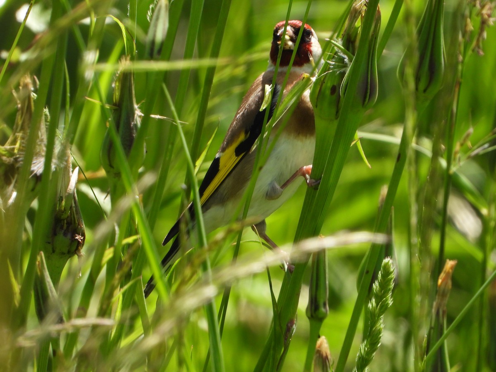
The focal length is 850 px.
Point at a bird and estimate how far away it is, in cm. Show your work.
Location: (245, 141)
Opposite edges: (146, 296), (315, 32)
Span in pixels = sqrt((315 - 146)^2 + (296 - 32)^2) = 313 px
True span ≈ 12.0 cm
Depth = focal length * true span / span in pixels = 850 * 12.0 / 313 = 32.6 cm
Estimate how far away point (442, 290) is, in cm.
24.1
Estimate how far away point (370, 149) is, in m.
0.420
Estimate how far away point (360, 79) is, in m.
0.215
